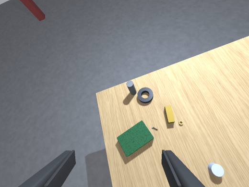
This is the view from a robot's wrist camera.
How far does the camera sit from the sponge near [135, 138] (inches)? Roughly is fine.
The camera is separated from the sponge near [135, 138] by 15in.

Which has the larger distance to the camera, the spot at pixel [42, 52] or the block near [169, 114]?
Comparing the spot at pixel [42, 52] with the block near [169, 114], the object at greater depth is the spot at pixel [42, 52].

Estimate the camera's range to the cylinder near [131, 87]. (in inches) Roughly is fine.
From the look of it, the cylinder near [131, 87] is 16in from the camera.

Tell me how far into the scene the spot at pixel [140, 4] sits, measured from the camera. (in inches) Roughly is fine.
The z-distance from the camera to the spot at pixel [140, 4] is 76in.

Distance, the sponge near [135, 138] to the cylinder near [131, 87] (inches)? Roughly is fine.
Measured in 3D, the distance from the sponge near [135, 138] to the cylinder near [131, 87] is 7in.

